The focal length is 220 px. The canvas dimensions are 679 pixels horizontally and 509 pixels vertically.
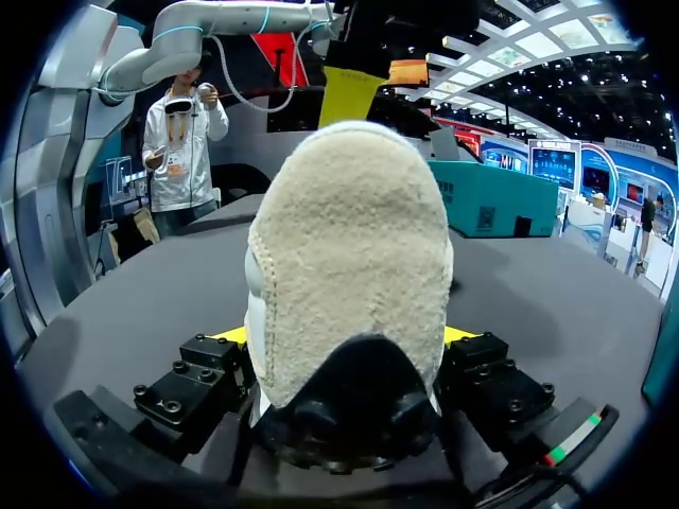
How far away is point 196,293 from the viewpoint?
19.9 centimetres

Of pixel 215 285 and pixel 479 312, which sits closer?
pixel 479 312

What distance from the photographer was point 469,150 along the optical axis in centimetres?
250.1

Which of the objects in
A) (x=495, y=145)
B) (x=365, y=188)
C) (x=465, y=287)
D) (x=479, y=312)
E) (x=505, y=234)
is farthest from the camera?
(x=495, y=145)

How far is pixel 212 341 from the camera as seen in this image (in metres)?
0.074

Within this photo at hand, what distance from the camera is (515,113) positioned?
4.411 m

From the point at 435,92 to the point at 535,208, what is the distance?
650.3cm

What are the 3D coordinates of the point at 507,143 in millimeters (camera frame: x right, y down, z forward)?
(4690, -2883, 4724)

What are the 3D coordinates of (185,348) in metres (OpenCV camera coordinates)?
(-0.062, 0.040, 0.064)

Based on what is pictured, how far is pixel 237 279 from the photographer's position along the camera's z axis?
0.232 meters

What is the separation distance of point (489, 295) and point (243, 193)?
268.8 centimetres

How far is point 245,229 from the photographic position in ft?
1.370

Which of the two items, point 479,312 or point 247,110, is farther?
point 247,110

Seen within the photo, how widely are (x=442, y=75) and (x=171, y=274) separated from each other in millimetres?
6913

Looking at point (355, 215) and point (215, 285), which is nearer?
point (355, 215)

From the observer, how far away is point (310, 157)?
5.7 centimetres

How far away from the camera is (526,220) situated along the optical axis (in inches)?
14.51

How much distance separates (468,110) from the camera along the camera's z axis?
5005mm

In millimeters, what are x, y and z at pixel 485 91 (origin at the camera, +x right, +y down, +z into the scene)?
(3972, -4292, 4304)

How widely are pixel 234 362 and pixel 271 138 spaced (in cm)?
267.3

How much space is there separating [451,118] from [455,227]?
21.639 ft

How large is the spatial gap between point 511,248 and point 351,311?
1.304 ft

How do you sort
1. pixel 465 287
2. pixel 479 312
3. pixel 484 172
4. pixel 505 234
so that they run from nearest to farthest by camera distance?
pixel 479 312
pixel 465 287
pixel 484 172
pixel 505 234
